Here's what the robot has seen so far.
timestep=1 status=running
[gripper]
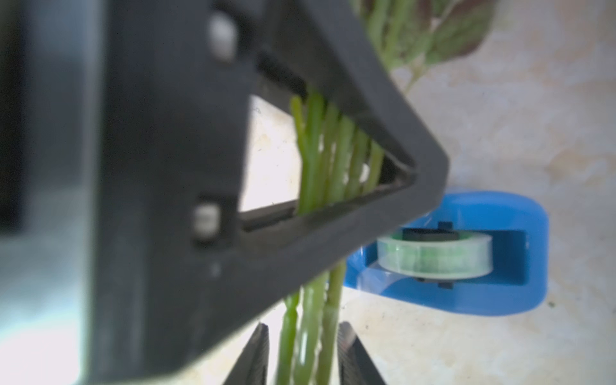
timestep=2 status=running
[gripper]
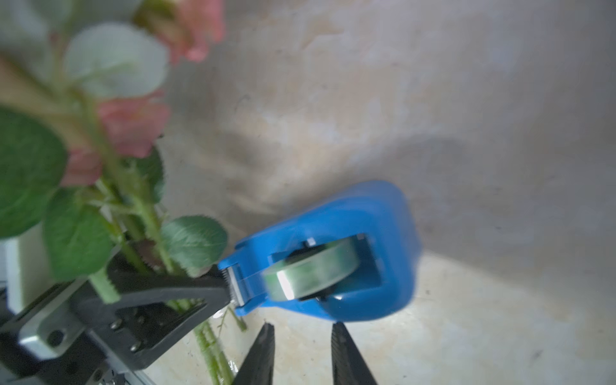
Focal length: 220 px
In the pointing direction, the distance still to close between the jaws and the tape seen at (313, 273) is 0.3 in.
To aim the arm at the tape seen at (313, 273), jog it 0.1 in right and 0.8 in up.
